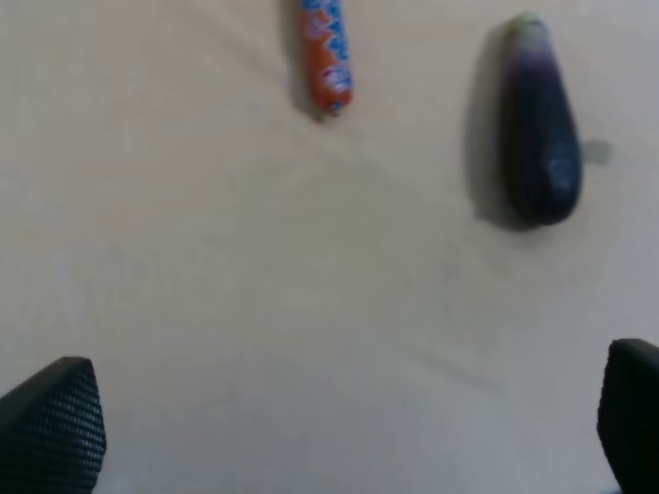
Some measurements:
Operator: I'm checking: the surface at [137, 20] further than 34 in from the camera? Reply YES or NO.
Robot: NO.
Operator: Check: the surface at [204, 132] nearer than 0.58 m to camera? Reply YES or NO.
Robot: YES.
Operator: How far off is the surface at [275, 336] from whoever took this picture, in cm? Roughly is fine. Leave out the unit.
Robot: 34
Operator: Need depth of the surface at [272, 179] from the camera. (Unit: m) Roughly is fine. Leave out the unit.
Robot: 0.38
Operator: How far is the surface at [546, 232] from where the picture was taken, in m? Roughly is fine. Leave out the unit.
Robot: 0.38
